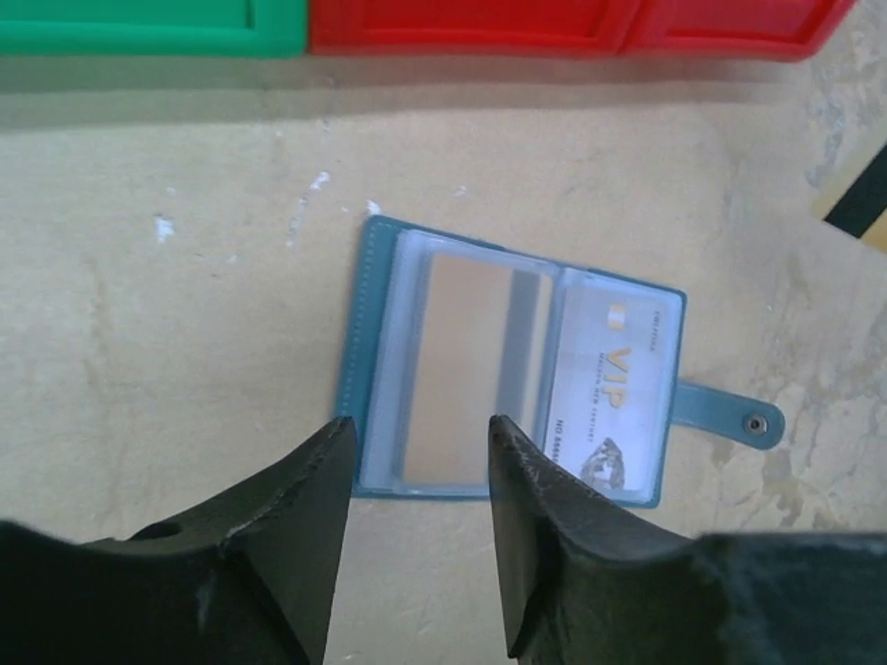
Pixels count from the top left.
Q1. Would pushing the tan card @ (464, 366) toward the VIP card @ (610, 402) send it rightward in this image?
A1. yes

Q2. With the photo rotated by two full turns, is the VIP card @ (610, 402) to the left or right of the tan card @ (464, 366)?
A2. right

